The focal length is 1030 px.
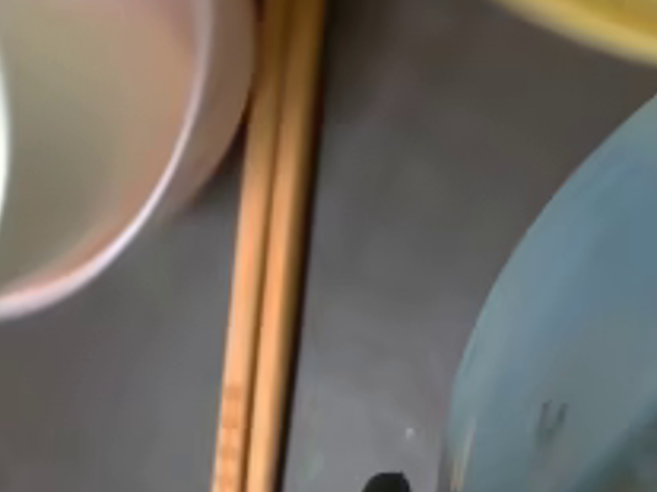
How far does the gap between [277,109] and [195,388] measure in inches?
2.84

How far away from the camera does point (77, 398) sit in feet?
0.891

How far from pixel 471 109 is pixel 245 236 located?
0.198 ft

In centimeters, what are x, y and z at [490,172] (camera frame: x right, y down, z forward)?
(3.6, -1.6, 22.4)

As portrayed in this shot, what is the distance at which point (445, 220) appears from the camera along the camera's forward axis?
0.229 metres

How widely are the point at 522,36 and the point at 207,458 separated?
127 millimetres

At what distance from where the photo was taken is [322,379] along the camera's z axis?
24.5 cm

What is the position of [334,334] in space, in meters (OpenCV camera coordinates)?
(0.002, 0.020, 0.243)

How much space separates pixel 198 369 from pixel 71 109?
9.5 cm

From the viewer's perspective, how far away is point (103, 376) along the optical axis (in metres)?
0.268

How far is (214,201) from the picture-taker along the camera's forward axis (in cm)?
25.0

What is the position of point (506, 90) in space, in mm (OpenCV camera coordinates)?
(39, -34, 220)

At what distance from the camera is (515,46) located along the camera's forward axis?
218mm

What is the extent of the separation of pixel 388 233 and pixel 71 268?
0.071m

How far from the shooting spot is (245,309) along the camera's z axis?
24.5 centimetres

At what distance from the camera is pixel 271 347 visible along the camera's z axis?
9.60 inches

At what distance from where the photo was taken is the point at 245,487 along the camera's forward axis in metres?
0.254
